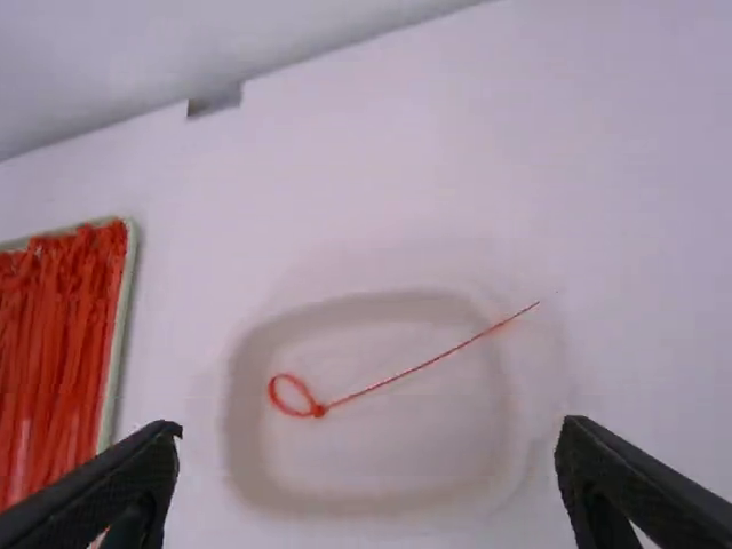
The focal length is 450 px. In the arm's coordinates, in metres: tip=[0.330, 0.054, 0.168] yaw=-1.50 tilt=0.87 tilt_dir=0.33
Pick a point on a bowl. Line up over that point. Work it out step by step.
Bowl: at (435, 451)
Spot straight below the gripper: (470, 453)
Offset right in the picture ≈ -0.022 m
Offset up in the picture ≈ 0.002 m
Picture right, in the arm's axes = (cos(yaw), sin(yaw)) = (cos(-1.50), sin(-1.50)) = (0.071, -0.997)
Picture up, in the arm's axes = (-sin(yaw), cos(yaw)) = (0.997, 0.071)
Move = offset right × picture right + offset up × picture up = -0.022 × (0.071, -0.997) + 0.002 × (0.997, 0.071) = (0.000, 0.022) m
Goal = tip + move = (0.330, 0.054) + (0.000, 0.022) = (0.330, 0.076) m
Distance to move = √(0.000² + 0.022²) = 0.022 m
Lined up to begin with (within 0.02 m)? 0.022 ≥ 0.02, so no
